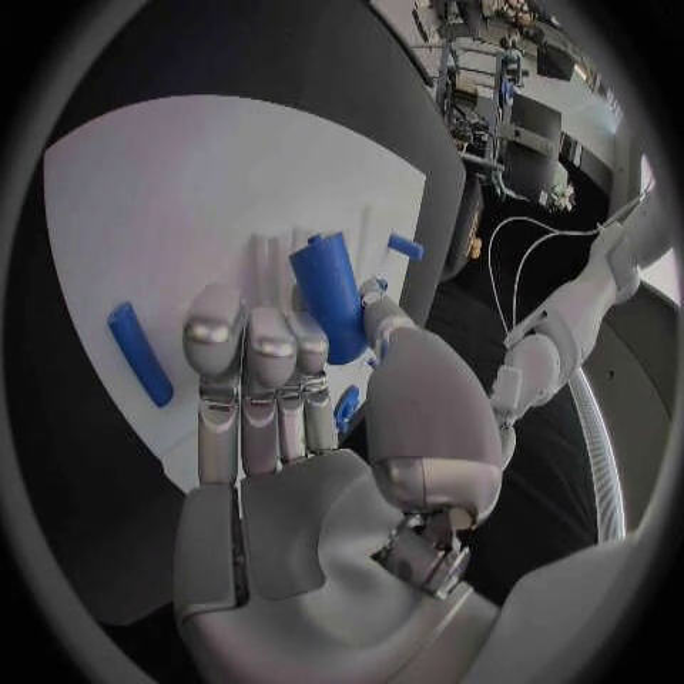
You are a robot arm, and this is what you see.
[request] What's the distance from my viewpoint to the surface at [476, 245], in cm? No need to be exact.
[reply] 170 cm
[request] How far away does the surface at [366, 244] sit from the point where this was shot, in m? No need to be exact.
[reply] 0.19 m
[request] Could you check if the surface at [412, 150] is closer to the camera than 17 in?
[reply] yes
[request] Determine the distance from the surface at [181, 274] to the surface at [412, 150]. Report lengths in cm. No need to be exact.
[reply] 27 cm
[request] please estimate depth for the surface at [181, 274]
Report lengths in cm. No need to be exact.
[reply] 8 cm
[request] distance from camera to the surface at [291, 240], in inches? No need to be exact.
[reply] 5 in
